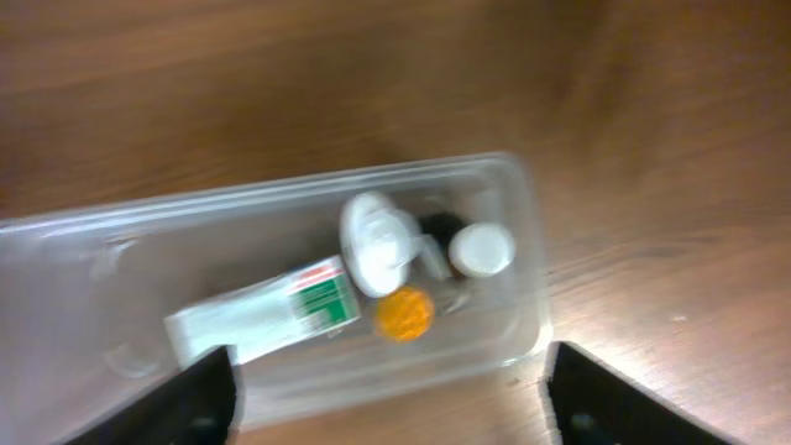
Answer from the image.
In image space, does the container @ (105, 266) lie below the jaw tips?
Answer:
no
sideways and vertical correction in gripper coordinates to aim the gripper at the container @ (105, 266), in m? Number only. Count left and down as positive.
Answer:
0.222, 0.091
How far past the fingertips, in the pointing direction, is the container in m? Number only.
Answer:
0.187
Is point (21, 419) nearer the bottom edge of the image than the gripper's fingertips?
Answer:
yes
